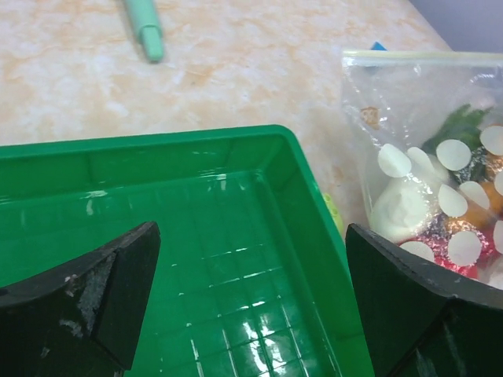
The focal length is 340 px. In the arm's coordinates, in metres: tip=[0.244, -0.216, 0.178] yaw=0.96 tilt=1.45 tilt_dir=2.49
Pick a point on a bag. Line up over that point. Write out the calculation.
Bag: pixel (435, 104)
Spot straight below the gripper: (191, 313)
Offset right in the picture ≈ 0.207 m
Offset up in the picture ≈ 0.190 m
Picture right, in the arm's axes = (cos(yaw), sin(yaw)) = (cos(0.96), sin(0.96)) = (0.574, 0.819)
Picture up, in the arm's axes = (-sin(yaw), cos(yaw)) = (-0.819, 0.574)
Move = offset right × picture right + offset up × picture up = 0.207 × (0.574, 0.819) + 0.190 × (-0.819, 0.574) = (-0.037, 0.279) m
Target = tip + move = (0.244, -0.216) + (-0.037, 0.279) = (0.207, 0.063) m
Length of the move = √((-0.037)² + 0.279²) = 0.281 m
Lined up before moving (within 0.02 m)? 0.281 ≥ 0.02, so no
